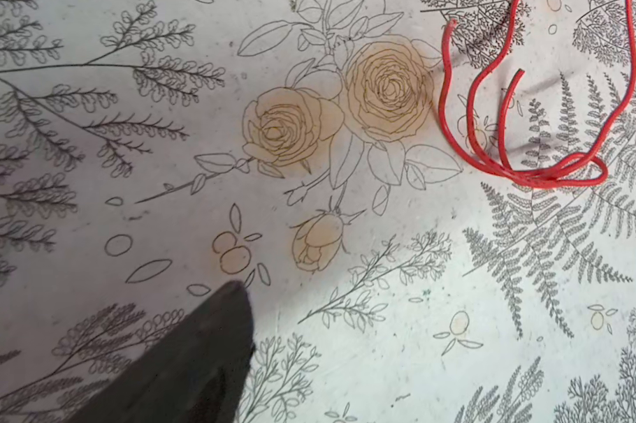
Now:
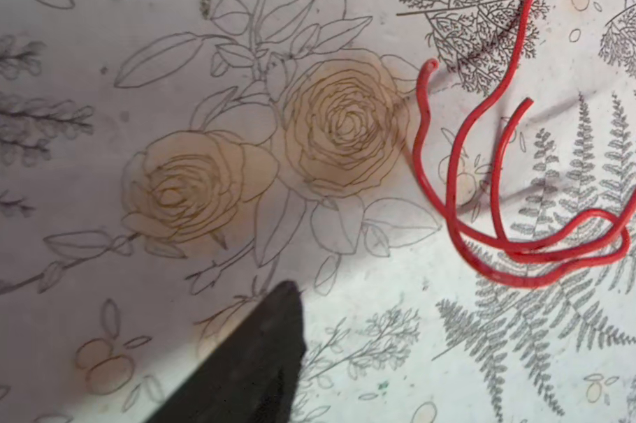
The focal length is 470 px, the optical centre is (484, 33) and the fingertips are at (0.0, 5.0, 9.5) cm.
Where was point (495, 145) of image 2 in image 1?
[498, 109]
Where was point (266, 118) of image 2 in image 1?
[335, 81]
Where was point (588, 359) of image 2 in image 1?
[590, 291]
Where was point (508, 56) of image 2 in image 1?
[502, 43]
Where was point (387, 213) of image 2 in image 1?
[422, 156]
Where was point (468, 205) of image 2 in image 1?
[482, 154]
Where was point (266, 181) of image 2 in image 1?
[336, 126]
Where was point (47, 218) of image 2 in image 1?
[196, 142]
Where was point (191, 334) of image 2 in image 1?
[288, 235]
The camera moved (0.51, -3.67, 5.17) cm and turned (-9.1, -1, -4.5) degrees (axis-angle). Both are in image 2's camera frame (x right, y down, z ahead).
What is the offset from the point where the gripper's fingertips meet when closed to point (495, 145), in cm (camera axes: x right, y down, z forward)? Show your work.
Same point in image 1: (498, 109)
Lens distortion: small
With the camera's turn undone = (498, 109) rotated by (9.1, 1, 4.5) degrees = (503, 35)
Parallax in y = 35 - 145 = -110 px
Pixels from centre = 35 - 33 = 2 px
Depth = (focal length × move down - pixels from centre × move ahead) / parallax = (470 × (-3.67) - 2 × 5.17) / (-110) = (-1724.9 - 10.34) / (-110) = -1735.24 / (-110) = 15.8 cm
Right of the camera ≈ 0.4 cm
Down from the camera ≈ 3.5 cm
From the fingertips = (right, down, depth) - fingertips = (0.4, 3.5, 15.8) - (0.0, 5.0, 9.5) = (0.4, -1.5, 6.3) cm
Between the fingers? no
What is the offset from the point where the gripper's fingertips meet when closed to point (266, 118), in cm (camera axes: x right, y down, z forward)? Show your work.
Same point in image 1: (335, 81)
Lens distortion: small
With the camera's turn undone = (335, 81) rotated by (9.1, 1, 4.5) degrees = (344, -5)
Parallax in y = -5 - 118 = -123 px
Pixels from centre = -5 - 33 = -38 px
Depth = (focal length × move down - pixels from centre × move ahead) / parallax = (470 × (-3.67) - (-38) × 5.17) / (-123) = (-1724.9 - (-196.46)) / (-123) = -1528.44 / (-123) = 12.4 cm
Right of the camera ≈ -5.7 cm
Down from the camera ≈ 2.1 cm
From the fingertips = (right, down, depth) - fingertips = (-5.7, 2.1, 12.4) - (0.0, 5.0, 9.5) = (-5.7, -2.9, 2.9) cm
Between the fingers? no
